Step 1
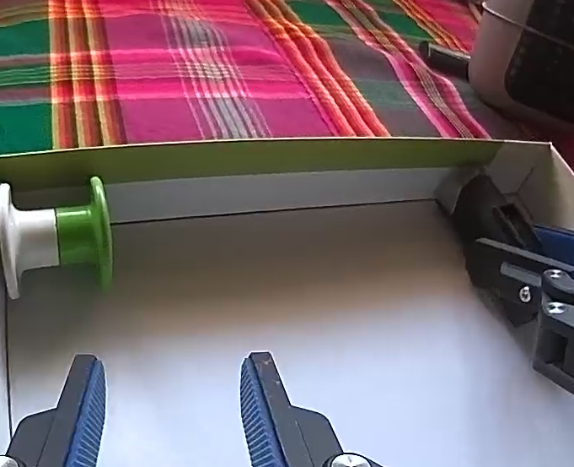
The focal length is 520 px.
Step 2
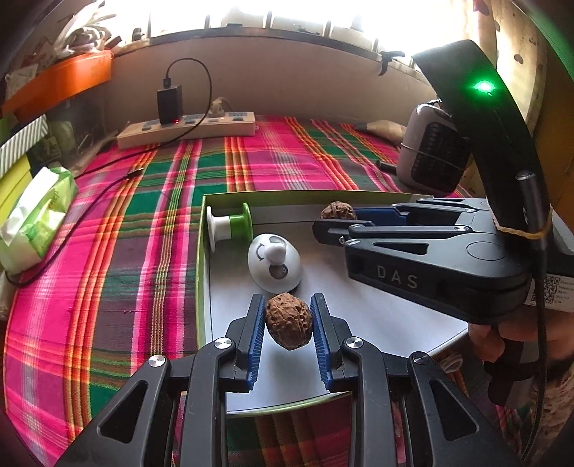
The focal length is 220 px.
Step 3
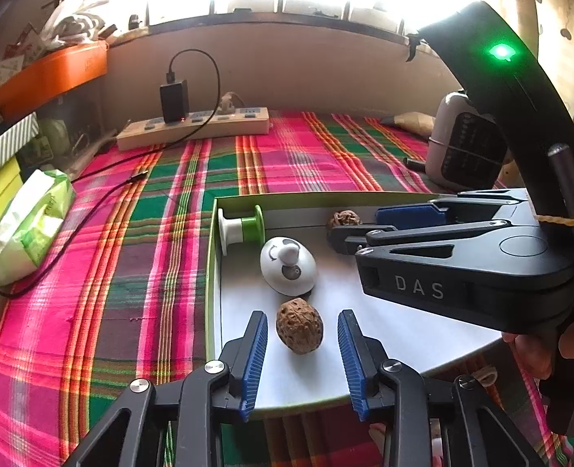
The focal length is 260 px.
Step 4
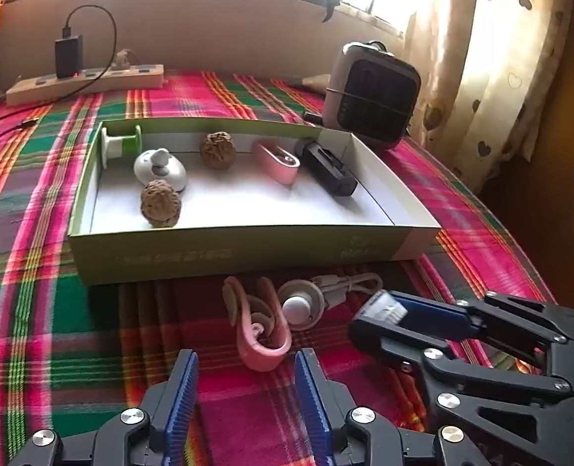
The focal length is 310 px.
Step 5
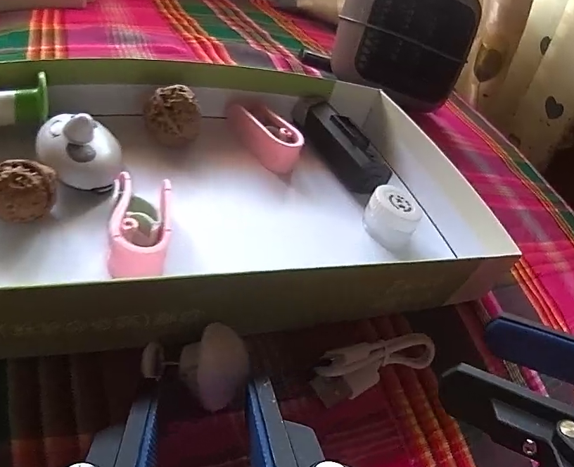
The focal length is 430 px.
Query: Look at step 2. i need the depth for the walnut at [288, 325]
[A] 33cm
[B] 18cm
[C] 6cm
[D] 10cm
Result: D
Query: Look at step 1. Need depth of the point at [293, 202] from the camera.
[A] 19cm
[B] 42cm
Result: A
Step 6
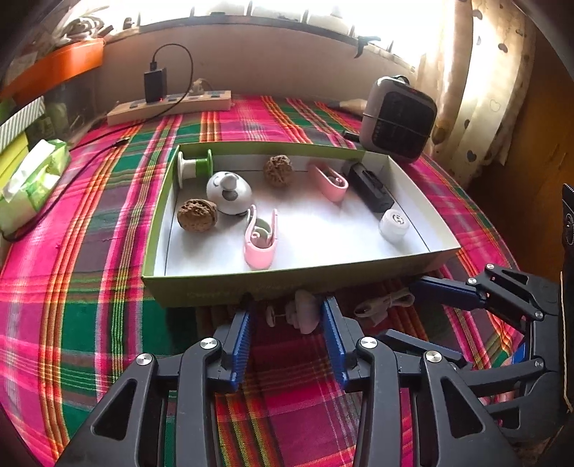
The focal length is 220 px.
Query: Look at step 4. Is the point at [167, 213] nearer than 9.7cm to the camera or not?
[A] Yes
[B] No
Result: B
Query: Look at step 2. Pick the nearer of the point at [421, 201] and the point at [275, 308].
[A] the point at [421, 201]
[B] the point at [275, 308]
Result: B
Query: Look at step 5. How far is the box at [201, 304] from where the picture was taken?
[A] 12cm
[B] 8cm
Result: A
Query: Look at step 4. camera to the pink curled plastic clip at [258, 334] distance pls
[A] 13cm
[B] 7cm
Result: A
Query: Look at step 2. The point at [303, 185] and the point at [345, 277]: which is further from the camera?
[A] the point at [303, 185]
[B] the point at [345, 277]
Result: A
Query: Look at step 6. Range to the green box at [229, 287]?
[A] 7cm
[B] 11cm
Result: B
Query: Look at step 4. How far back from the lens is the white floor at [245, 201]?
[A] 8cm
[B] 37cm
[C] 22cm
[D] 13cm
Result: C
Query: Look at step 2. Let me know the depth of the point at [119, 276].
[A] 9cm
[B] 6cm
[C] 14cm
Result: C
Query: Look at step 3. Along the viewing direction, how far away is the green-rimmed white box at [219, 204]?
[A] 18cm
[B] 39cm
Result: A
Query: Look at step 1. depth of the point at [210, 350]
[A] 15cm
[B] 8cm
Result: A
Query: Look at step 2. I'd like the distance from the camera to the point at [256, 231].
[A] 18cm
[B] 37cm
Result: A
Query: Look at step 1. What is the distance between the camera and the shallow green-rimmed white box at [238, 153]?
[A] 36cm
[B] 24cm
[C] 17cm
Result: C
